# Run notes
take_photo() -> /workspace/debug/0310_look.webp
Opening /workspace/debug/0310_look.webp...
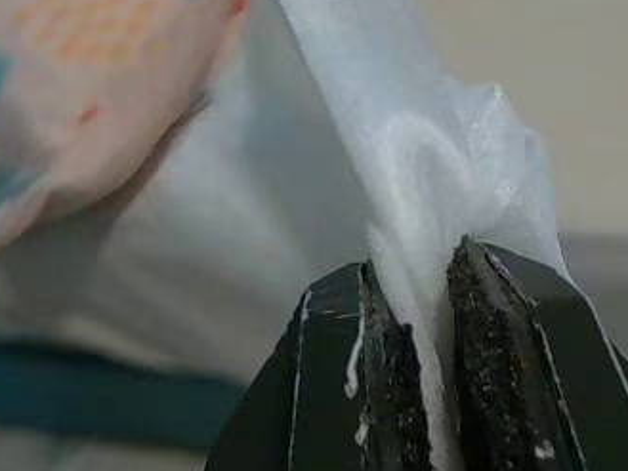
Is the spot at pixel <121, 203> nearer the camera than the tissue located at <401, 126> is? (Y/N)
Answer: N.
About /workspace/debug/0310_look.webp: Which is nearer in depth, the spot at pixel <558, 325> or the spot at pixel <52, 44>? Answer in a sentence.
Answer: The spot at pixel <558, 325> is closer.
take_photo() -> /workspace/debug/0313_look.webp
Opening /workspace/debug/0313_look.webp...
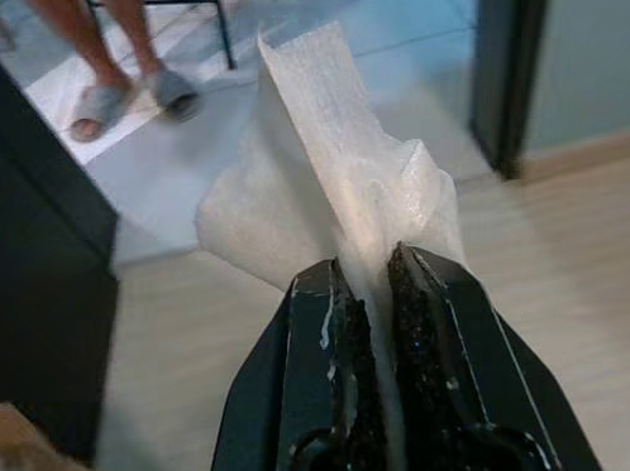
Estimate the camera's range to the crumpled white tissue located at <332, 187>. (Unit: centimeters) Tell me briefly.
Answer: Approximately 9.6 centimetres.
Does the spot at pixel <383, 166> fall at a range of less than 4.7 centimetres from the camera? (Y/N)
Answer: N.
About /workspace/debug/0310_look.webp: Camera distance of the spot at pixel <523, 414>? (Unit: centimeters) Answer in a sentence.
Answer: It's 6.7 centimetres away.
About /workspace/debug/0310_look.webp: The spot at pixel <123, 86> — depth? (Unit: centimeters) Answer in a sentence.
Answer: That's 62.7 centimetres.
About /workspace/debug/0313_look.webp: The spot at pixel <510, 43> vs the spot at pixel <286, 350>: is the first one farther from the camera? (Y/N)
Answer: Y.
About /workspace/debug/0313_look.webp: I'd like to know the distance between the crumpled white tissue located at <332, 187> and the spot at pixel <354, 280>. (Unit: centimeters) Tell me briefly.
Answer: 1.8 centimetres
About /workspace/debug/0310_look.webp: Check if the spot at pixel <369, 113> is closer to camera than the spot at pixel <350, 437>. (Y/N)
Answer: N.
